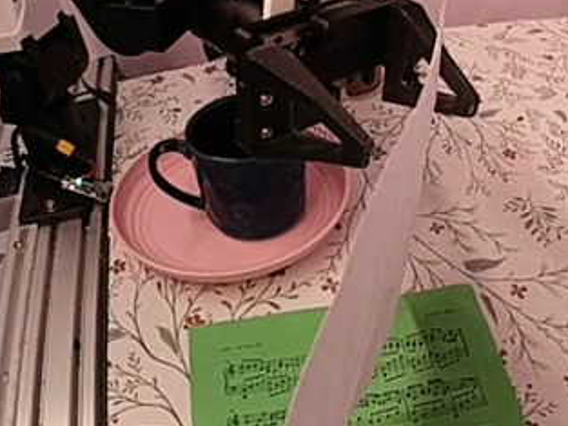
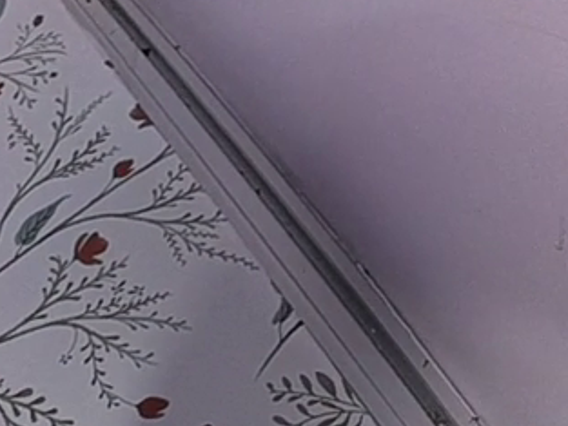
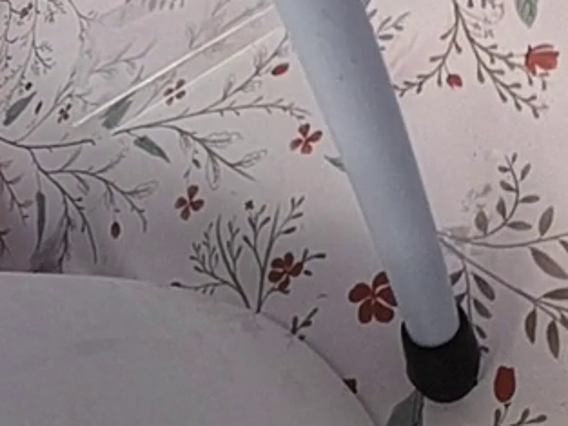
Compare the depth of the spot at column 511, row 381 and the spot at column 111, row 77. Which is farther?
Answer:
The spot at column 111, row 77 is further.
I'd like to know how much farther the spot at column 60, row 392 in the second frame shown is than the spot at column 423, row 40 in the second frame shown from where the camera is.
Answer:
That's about 43 mm.
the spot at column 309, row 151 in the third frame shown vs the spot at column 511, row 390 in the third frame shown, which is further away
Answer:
The spot at column 309, row 151 in the third frame shown, it's more distant.
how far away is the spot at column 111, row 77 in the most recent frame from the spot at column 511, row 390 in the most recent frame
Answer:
The distance is about 248 mm.
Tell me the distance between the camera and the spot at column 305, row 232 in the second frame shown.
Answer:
280 mm from the camera.
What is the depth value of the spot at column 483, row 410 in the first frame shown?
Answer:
It's about 365 mm away.
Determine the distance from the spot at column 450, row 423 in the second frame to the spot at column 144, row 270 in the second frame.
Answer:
approx 145 mm
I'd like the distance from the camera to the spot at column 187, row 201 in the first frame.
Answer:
That's 494 mm.
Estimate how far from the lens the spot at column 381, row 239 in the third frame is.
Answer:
That's 122 mm.
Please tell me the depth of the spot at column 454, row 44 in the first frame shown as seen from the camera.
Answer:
That's 717 mm.
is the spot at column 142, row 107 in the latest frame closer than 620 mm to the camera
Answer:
Yes.
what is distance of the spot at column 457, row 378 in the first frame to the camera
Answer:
Depth: 385 mm.
